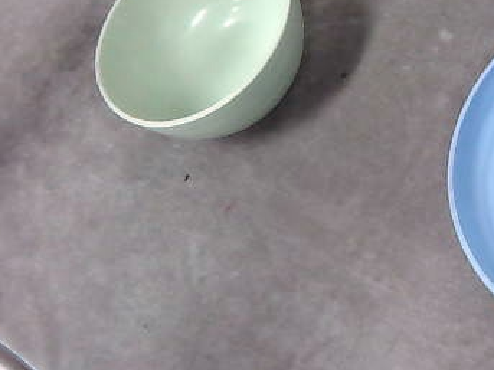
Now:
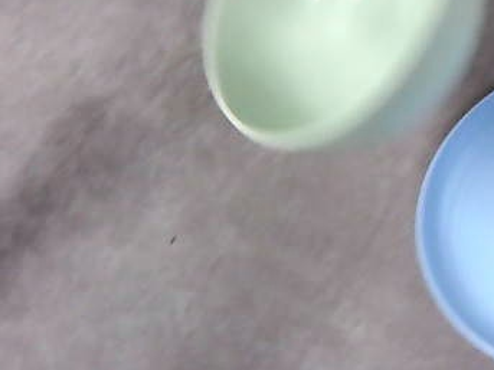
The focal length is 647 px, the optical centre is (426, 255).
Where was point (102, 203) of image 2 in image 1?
[115, 133]
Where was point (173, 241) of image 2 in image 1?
[187, 178]
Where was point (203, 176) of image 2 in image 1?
hidden
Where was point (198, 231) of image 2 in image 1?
[212, 166]
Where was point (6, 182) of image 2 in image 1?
[19, 107]
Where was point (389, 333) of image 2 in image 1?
[416, 290]
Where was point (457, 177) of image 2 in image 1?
out of view
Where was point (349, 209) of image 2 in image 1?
[376, 147]
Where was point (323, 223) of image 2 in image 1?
[347, 163]
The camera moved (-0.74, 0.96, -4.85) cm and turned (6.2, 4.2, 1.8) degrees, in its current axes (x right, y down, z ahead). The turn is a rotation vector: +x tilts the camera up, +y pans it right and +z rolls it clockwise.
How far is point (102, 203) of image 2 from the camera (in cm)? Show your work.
Same point in image 1: (115, 133)
Lens distortion: small
With the camera's turn undone = (115, 133) rotated by (-6.2, -4.2, -1.8) degrees = (56, 212)
Shift in x = 56 − 102 = -46 px
Pixels from centre = 56 − 426 = -370 px
Depth = (focal length × move right − pixels from centre × move ahead) ÷ shift = (647 × (-0.74) − (-370) × (-4.85)) ÷ (-46) = (-478.78 − 1794.5) ÷ (-46) = -2273.28 ÷ (-46) = 49.4 cm
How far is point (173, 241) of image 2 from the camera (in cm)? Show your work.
Same point in image 1: (187, 178)
Lens distortion: small
With the camera's turn undone = (187, 178) rotated by (-6.2, -4.2, -1.8) degrees = (132, 256)
Shift in x = 132 − 173 = -41 px
Pixels from centre = 132 − 426 = -294 px
Depth = (focal length × move right − pixels from centre × move ahead) ÷ shift = (647 × (-0.74) − (-294) × (-4.85)) ÷ (-41) = (-478.78 − 1425.9) ÷ (-41) = -1904.68 ÷ (-41) = 46.5 cm
